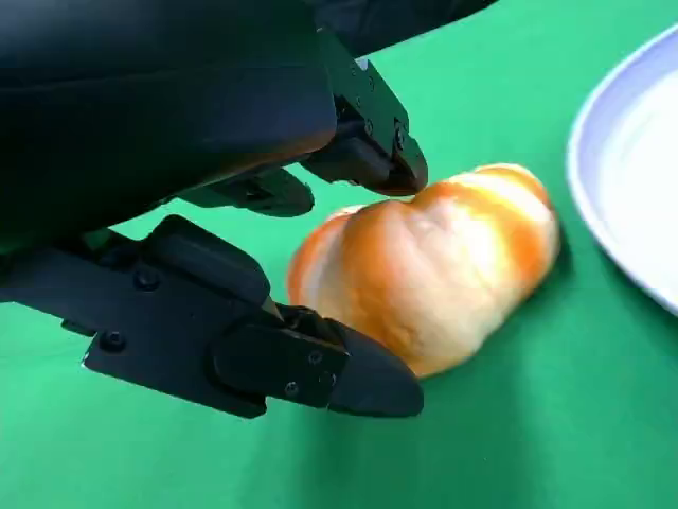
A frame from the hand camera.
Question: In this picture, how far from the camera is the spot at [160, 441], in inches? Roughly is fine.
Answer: Looks like 8 inches.

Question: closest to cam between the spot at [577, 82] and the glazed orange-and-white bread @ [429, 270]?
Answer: The glazed orange-and-white bread @ [429, 270] is nearer the lens.

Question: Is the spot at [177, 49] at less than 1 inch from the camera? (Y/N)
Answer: N

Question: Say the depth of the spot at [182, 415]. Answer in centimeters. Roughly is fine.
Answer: The camera is 20 centimeters from the spot at [182, 415].

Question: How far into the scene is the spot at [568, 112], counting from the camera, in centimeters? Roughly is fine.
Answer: Approximately 21 centimeters.

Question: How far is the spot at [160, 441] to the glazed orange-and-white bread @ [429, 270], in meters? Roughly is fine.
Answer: The distance is about 0.16 meters.

